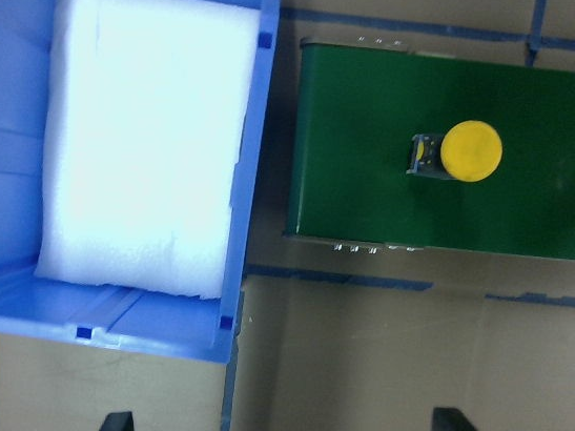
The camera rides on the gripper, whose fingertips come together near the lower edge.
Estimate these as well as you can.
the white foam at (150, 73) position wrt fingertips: 9.1 centimetres left, 17.6 centimetres up, 27.4 centimetres forward
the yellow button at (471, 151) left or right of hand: right
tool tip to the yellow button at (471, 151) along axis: 16.3 centimetres
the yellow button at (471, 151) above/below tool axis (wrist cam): 10.1 centimetres up
